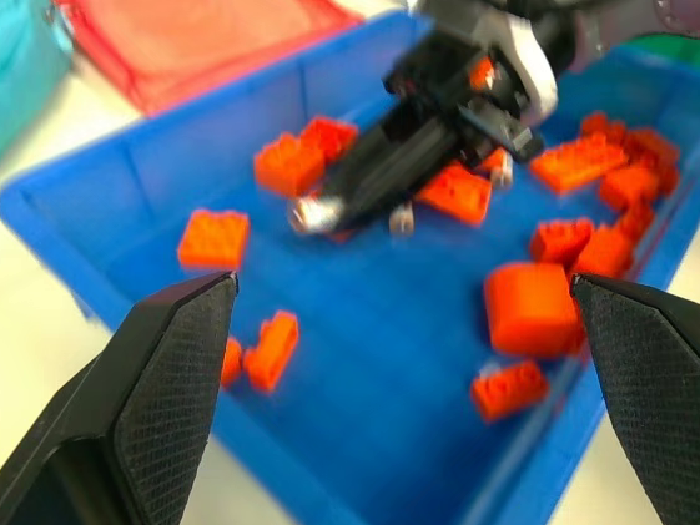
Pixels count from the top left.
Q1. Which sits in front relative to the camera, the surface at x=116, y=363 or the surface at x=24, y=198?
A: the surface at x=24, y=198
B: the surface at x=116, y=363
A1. B

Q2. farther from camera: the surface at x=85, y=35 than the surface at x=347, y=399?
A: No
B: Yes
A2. B

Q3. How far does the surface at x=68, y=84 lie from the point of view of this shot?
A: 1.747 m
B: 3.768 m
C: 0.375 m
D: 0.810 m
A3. C

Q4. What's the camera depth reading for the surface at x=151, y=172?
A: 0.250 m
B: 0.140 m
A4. A

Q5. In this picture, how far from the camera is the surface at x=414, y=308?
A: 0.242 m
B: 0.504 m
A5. A

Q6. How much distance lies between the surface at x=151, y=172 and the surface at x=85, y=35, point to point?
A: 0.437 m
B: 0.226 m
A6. B

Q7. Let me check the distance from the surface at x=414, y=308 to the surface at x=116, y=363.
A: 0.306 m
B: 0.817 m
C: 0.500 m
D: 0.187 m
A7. D

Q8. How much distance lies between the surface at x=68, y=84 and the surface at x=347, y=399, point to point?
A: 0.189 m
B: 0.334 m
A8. B

